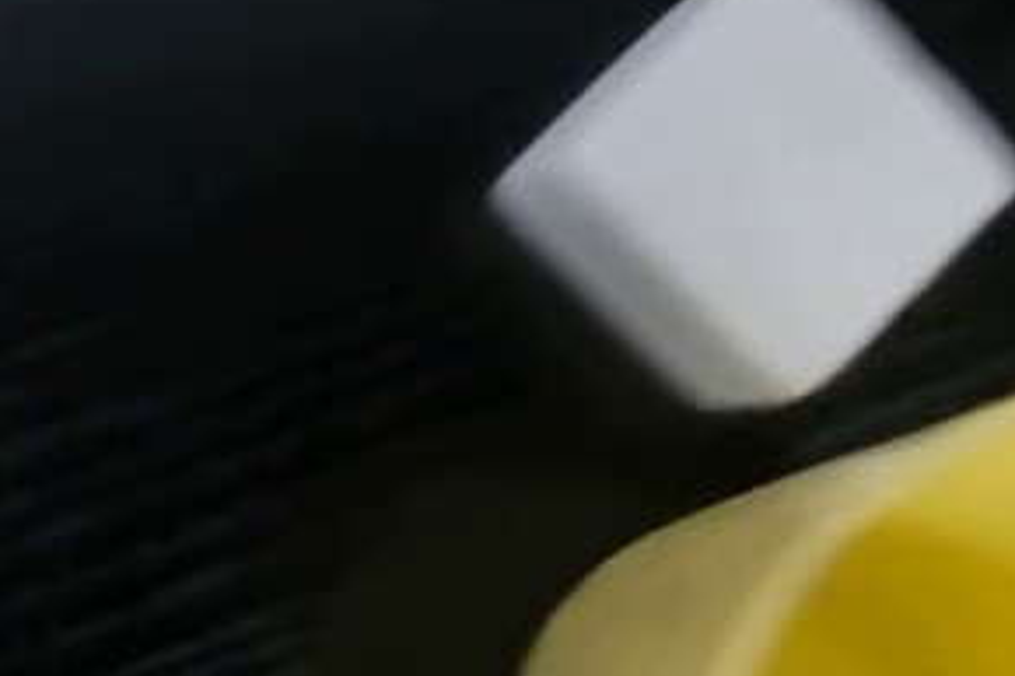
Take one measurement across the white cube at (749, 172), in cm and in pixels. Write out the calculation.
True size ≈ 4.0 cm
Edge pixels: (630, 53), (895, 318)
Size in the image = √((895 - 630)² + (318 - 53)²) = 375 px
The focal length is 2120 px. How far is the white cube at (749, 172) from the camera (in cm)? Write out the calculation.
Distance = focal length · true size / size in the image = 2120 · 4.0 / 375 = 22.6 cm
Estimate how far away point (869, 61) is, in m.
0.23
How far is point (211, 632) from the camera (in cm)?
24.7
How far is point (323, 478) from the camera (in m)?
0.25
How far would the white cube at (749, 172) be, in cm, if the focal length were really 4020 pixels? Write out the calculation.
Distance = focal length · true size / size in the image = 4020 · 4.0 / 375 = 42.9 cm
